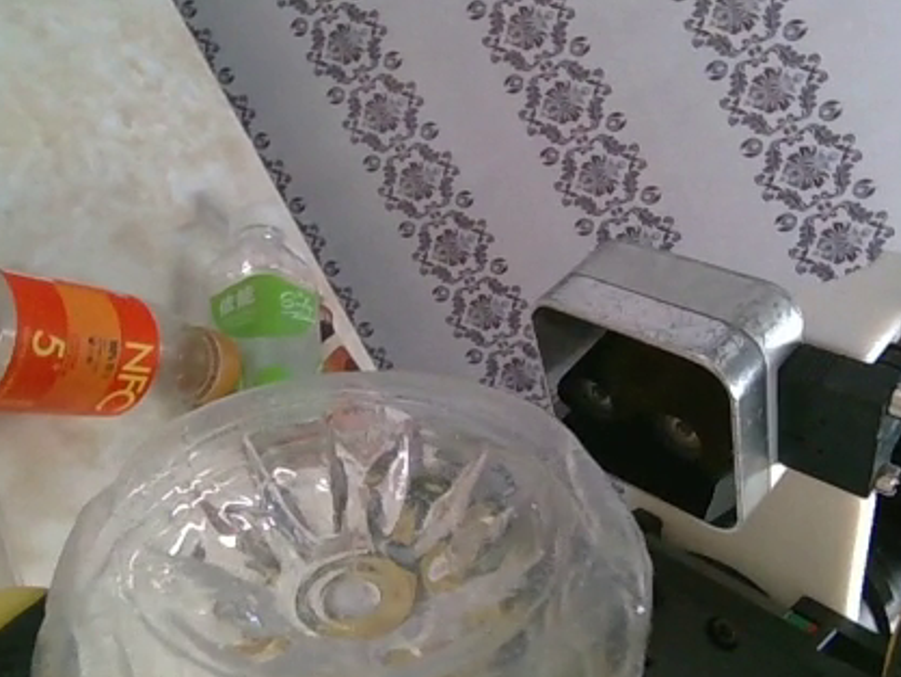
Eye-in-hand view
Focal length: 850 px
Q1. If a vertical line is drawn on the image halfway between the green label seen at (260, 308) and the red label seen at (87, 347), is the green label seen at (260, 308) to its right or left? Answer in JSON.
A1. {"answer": "right"}

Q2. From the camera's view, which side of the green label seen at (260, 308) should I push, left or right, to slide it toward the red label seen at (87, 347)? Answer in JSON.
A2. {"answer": "right"}

